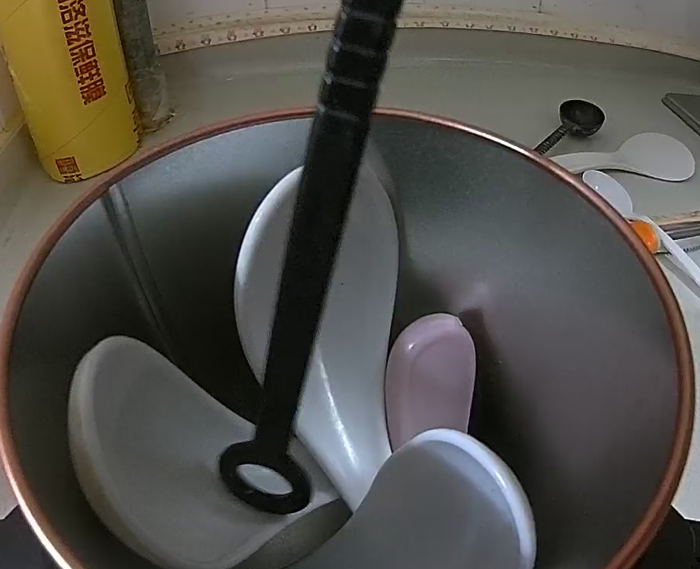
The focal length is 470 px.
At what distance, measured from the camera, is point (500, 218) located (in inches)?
4.25

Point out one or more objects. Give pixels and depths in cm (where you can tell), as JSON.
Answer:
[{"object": "small white spoon", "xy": [611, 191]}, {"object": "white rice paddle", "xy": [649, 157], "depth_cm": 33.9}, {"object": "ribbed handle", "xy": [341, 122]}]

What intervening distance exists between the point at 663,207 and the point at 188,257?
335 mm

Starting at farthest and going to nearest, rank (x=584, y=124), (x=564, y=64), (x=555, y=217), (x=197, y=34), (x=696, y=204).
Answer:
1. (x=564, y=64)
2. (x=197, y=34)
3. (x=584, y=124)
4. (x=696, y=204)
5. (x=555, y=217)

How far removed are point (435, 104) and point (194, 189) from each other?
1.078 ft

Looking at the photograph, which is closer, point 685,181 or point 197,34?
point 685,181

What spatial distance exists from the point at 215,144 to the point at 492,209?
68 millimetres

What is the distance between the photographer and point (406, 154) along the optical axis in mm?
110

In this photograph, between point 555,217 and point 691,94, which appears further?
point 691,94

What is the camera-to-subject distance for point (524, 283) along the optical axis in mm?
108

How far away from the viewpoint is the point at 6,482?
6.19 inches

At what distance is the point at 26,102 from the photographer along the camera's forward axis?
0.261 meters

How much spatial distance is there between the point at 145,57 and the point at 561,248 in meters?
0.355

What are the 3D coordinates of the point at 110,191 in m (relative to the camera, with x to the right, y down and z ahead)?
(-0.053, -0.021, 0.095)

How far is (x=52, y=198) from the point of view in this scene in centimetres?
30.2

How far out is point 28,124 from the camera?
27.8 cm

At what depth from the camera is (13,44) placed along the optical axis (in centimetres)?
22.5

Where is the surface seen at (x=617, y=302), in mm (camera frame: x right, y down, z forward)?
(55, 4, 87)
